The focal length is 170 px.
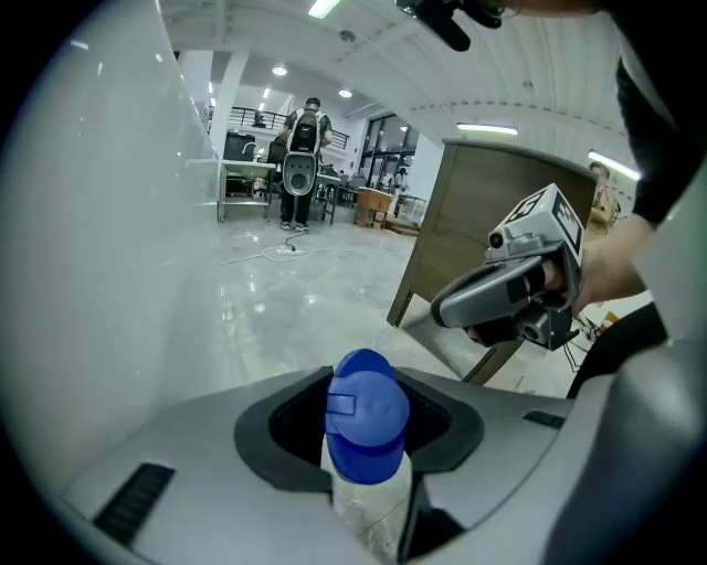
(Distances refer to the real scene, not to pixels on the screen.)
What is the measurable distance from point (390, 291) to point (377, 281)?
13.4cm

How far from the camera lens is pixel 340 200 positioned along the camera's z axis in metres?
4.04

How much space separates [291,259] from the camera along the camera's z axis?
3.867 feet

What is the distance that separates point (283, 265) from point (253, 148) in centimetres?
229.4

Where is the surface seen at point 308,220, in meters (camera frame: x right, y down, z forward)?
(-0.860, -1.196, 2.874)

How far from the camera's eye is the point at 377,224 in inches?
144.05

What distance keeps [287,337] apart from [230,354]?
21.0 cm

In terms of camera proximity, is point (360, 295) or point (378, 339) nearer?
point (378, 339)

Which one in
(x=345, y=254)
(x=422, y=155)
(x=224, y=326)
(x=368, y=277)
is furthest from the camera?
(x=422, y=155)

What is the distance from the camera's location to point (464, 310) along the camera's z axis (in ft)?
0.43

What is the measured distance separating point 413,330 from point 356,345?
321 mm

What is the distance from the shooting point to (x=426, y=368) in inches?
23.06

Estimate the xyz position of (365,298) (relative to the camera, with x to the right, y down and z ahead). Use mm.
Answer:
(52, 75, 943)

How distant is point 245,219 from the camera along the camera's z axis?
215.5cm

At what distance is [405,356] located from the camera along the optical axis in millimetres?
620

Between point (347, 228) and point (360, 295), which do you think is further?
point (347, 228)

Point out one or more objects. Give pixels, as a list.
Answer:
- blue cap (367, 413)

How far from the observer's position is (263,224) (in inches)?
79.25
